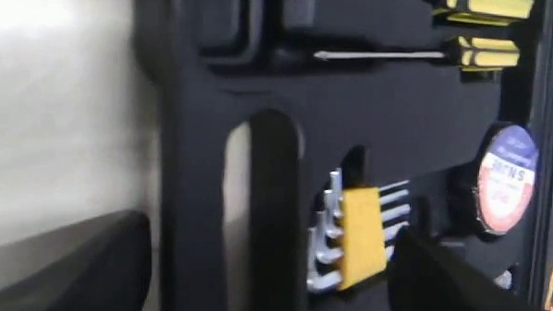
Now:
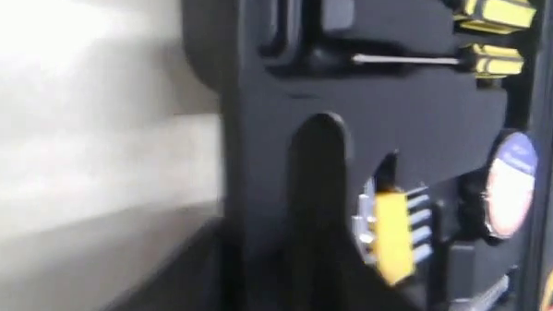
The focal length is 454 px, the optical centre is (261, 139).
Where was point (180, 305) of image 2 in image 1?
on the gripper
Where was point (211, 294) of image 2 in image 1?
on the gripper
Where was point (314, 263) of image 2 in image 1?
on the gripper
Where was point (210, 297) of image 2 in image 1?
on the gripper
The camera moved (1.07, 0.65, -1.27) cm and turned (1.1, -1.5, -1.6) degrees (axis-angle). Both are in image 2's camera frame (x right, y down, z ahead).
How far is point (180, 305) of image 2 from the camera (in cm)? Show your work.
In image 1: it moves with the camera, so can't triangulate
Depth by eye ≈ 7.4 cm
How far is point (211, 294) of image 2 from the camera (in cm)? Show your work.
In image 1: it moves with the camera, so can't triangulate
Depth by eye ≈ 8.9 cm
